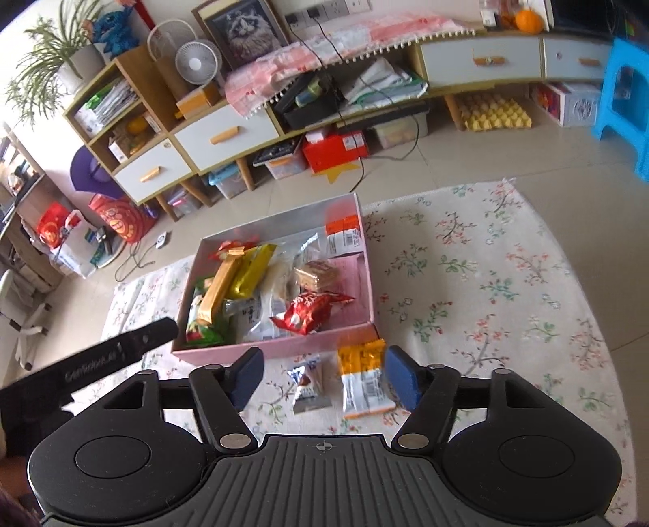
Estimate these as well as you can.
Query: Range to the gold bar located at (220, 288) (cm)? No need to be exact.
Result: 33 cm.
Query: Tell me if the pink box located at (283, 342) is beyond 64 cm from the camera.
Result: No.
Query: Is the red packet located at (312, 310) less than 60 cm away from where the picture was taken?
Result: Yes.
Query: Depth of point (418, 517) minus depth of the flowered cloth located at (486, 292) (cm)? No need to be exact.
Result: -25 cm.
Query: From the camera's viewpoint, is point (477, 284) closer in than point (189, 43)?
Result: Yes.
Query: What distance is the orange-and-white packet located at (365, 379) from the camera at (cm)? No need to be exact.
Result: 28 cm.
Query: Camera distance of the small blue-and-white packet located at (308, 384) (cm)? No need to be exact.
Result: 28 cm.
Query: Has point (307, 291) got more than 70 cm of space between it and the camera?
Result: No.
